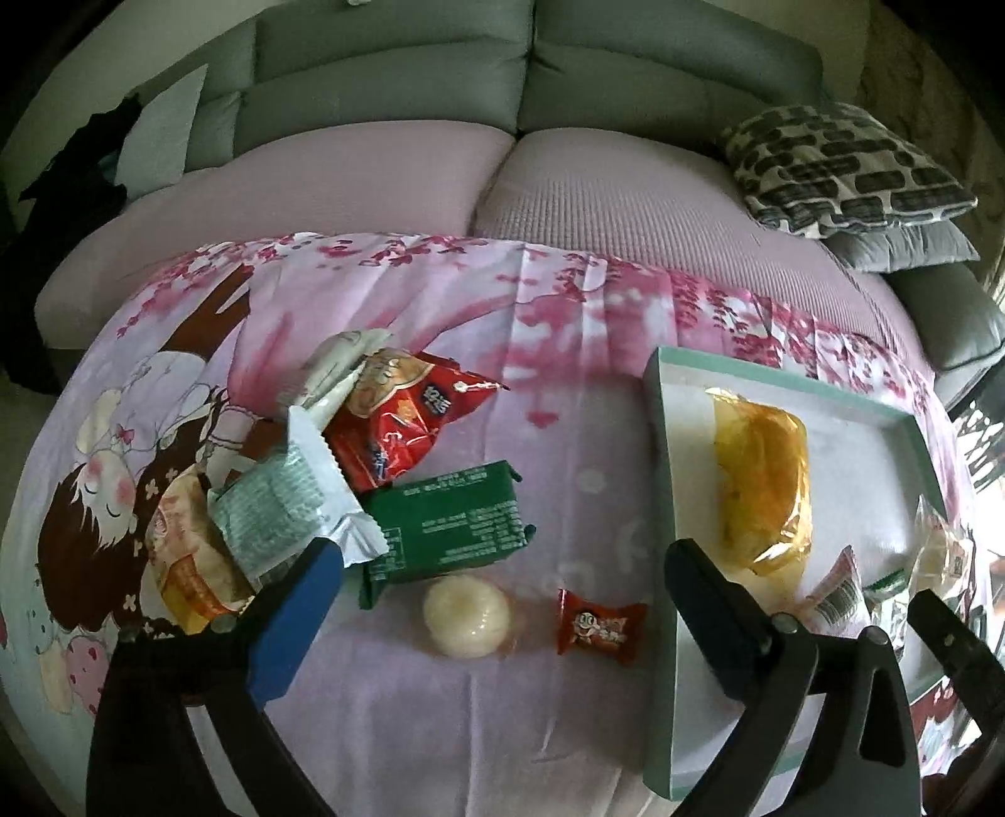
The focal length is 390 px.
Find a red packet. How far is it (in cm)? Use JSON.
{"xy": [402, 428], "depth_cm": 16.8}
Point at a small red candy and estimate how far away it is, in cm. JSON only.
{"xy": [600, 623], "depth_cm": 14.4}
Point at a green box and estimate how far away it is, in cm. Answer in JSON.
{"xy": [450, 525], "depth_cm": 15.7}
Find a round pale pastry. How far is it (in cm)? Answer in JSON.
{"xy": [467, 616], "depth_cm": 12.9}
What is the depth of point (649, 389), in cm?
21.2
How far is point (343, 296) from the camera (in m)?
0.259
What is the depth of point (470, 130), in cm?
59.9
